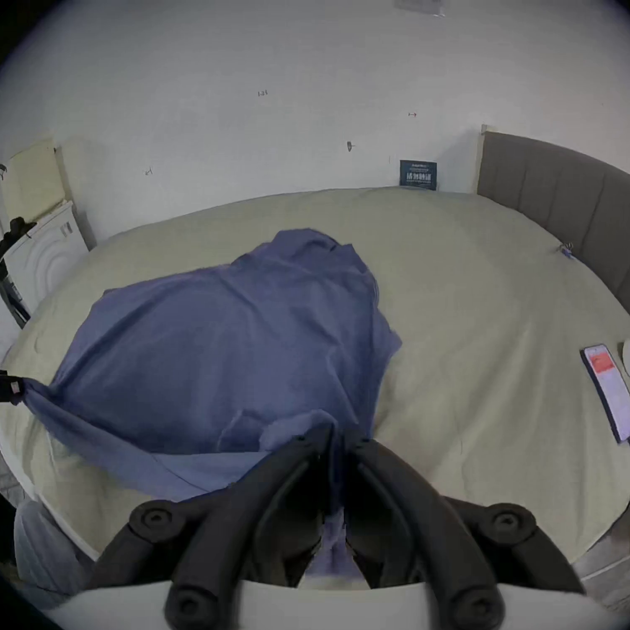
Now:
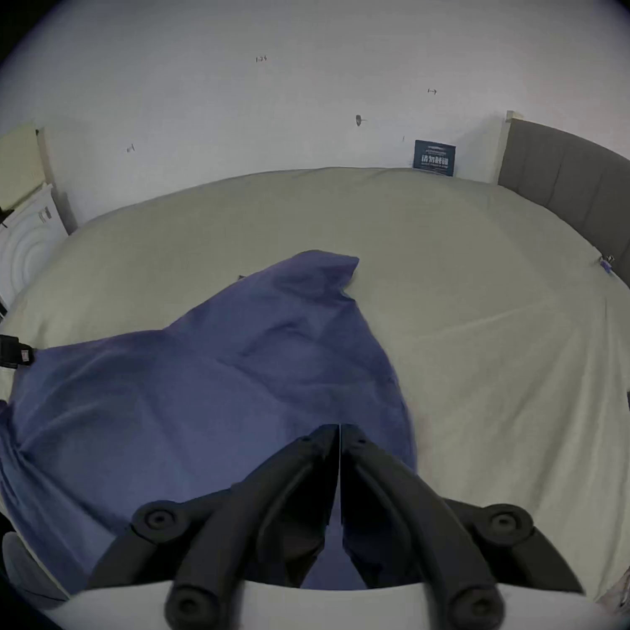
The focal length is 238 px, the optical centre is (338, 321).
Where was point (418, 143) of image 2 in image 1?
[402, 163]
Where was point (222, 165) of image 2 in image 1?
[232, 189]
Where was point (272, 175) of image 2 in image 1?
[277, 197]
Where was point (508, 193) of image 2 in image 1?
[483, 200]
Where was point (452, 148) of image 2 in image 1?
[433, 164]
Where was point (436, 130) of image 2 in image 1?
[419, 150]
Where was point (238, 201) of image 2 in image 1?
[252, 221]
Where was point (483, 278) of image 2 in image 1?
[438, 267]
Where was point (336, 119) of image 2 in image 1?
[330, 146]
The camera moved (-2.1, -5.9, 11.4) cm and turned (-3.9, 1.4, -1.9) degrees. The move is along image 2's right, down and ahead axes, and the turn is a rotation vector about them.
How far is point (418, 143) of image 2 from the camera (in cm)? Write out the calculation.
Same point in image 1: (402, 163)
Lens distortion: too large to triangulate
Depth by eye ≈ 71.1 cm
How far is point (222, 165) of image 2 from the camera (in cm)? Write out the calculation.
Same point in image 1: (232, 189)
Lens distortion: too large to triangulate
Depth by eye ≈ 72.9 cm
